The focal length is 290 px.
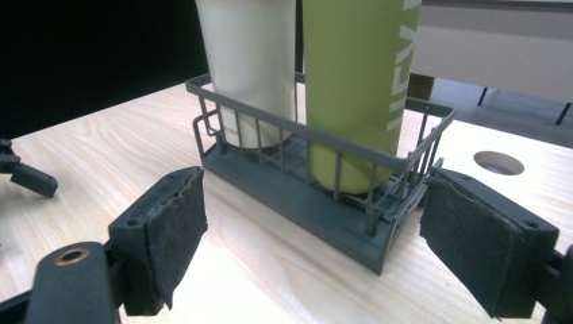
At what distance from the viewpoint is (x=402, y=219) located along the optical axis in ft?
0.757

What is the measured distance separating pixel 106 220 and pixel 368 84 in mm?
269

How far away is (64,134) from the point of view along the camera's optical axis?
431mm

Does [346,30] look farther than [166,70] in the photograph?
No

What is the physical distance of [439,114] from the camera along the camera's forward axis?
0.225 meters

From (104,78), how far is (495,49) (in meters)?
1.511

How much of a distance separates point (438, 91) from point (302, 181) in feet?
7.622

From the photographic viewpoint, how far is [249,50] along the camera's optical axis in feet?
0.764

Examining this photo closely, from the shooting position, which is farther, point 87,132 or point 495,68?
point 495,68

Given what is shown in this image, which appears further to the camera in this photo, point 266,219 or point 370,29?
point 266,219

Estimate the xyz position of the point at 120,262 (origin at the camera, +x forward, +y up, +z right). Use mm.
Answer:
(65, -22, -37)

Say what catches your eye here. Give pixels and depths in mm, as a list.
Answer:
- tumbler (250, 60): 237 mm
- green bottle (354, 88): 174 mm

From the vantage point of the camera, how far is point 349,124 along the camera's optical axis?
0.187m

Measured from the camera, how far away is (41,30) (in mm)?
576

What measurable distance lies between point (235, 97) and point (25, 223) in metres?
0.241

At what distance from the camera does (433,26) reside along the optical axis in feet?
4.581

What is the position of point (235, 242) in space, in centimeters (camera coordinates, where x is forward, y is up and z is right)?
(25.3, -6.9, -4.3)

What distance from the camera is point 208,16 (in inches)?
8.88
